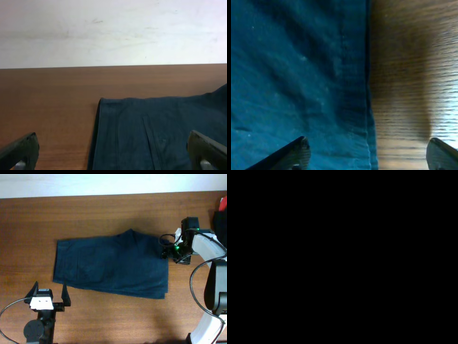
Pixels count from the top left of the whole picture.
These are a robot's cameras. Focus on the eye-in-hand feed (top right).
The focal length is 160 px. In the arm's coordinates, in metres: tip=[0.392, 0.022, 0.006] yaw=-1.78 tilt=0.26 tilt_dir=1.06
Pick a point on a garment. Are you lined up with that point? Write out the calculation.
Garment: pixel (286, 73)
Going straight down, the gripper lands at: (371, 135)
Error right in the image ~ -0.054 m
Error up in the image ~ 0.039 m
Image right, in the arm's axes = (cos(yaw), sin(yaw)) = (cos(-1.78), sin(-1.78)) = (-0.208, -0.978)
Image up, in the arm's axes = (-sin(yaw), cos(yaw)) = (0.978, -0.208)
Move = error right * image right + error up * image up = -0.054 * (-0.208, -0.978) + 0.039 * (0.978, -0.208) = (0.049, 0.045) m
Goal = tip + move = (0.392, 0.022) + (0.049, 0.045) = (0.441, 0.067) m
Distance to move = sqrt(0.049**2 + 0.045**2) = 0.067 m
Lined up (within 0.02 m)? 0.067 >= 0.02, so no
